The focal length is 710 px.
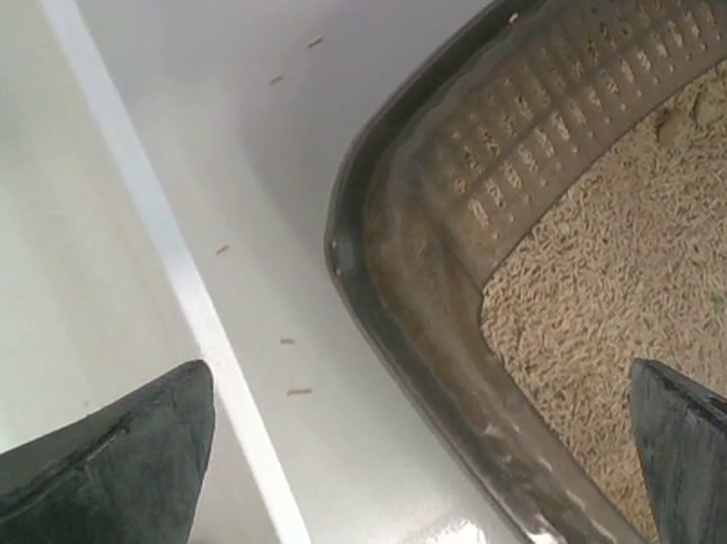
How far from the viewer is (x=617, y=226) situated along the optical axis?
12.96 inches

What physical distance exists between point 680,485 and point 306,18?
268 millimetres

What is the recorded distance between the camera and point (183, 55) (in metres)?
0.31

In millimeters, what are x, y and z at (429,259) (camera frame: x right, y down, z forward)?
(24, -4, 253)

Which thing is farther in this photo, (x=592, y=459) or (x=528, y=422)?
(x=592, y=459)

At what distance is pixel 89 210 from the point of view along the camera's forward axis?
29.7 cm

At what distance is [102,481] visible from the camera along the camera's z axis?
0.340ft

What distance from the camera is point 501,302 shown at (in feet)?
1.04

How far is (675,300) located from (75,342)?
272 millimetres

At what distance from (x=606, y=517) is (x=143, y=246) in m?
0.19

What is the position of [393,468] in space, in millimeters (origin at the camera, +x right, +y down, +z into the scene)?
(14, 92, 326)

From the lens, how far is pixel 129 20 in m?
0.30

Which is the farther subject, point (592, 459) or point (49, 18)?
point (592, 459)

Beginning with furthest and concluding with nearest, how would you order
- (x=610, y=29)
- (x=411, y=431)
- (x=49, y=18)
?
(x=411, y=431) > (x=610, y=29) > (x=49, y=18)

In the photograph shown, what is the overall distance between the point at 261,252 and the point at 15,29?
5.06 inches

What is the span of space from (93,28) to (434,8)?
5.95 inches

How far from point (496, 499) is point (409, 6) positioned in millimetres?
226

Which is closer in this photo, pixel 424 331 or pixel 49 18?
pixel 49 18

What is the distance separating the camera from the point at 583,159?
0.915 ft

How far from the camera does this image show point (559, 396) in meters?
0.33

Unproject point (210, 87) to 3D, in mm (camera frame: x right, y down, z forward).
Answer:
(-65, -79, 310)

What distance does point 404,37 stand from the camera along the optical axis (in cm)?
33.2

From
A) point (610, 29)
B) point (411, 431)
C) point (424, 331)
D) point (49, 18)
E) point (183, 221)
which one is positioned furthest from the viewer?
point (411, 431)
